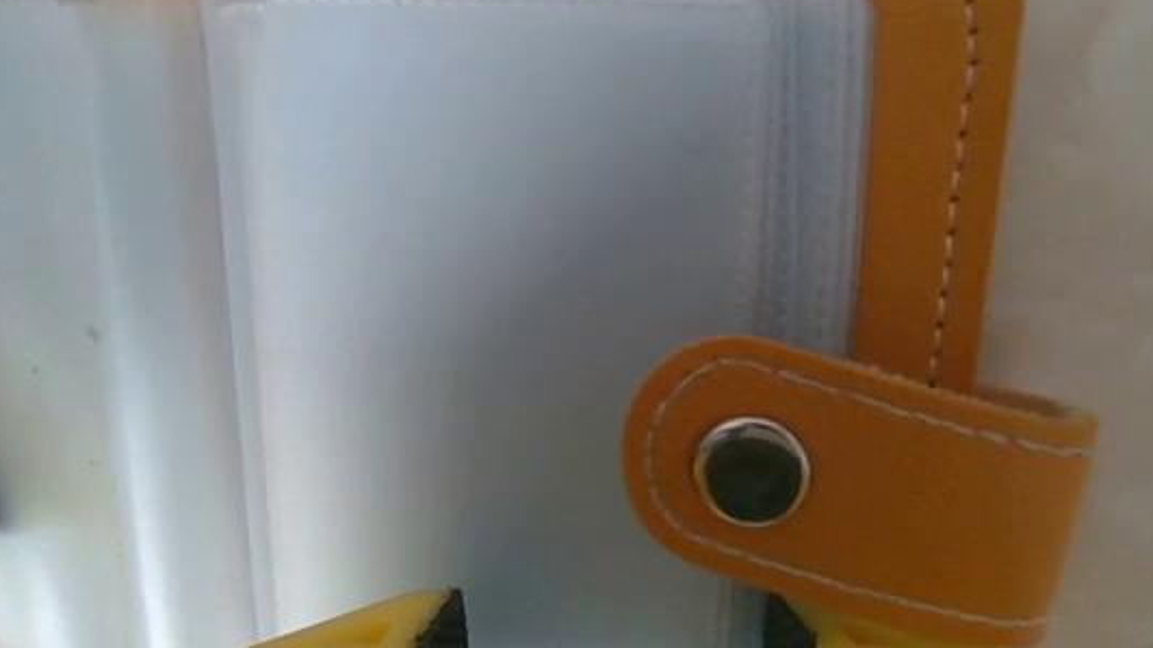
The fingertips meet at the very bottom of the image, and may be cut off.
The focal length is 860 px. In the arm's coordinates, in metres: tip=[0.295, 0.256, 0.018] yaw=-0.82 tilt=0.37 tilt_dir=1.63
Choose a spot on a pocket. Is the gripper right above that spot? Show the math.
Pocket: at (484, 261)
Spot straight below the gripper: (619, 632)
Error right in the image ≈ -0.013 m
Error up in the image ≈ 0.041 m
Image right, in the arm's axes = (cos(yaw), sin(yaw)) = (cos(-0.82), sin(-0.82)) = (0.682, -0.731)
Image up, in the arm's axes = (-sin(yaw), cos(yaw)) = (0.731, 0.682)
Move = error right * image right + error up * image up = -0.013 * (0.682, -0.731) + 0.041 * (0.731, 0.682) = (0.021, 0.037) m
Target = tip + move = (0.295, 0.256) + (0.021, 0.037) = (0.316, 0.293) m
Distance to move = sqrt(0.021^2 + 0.037^2) = 0.043 m
Lined up (within 0.02 m)? 0.043 >= 0.02, so no
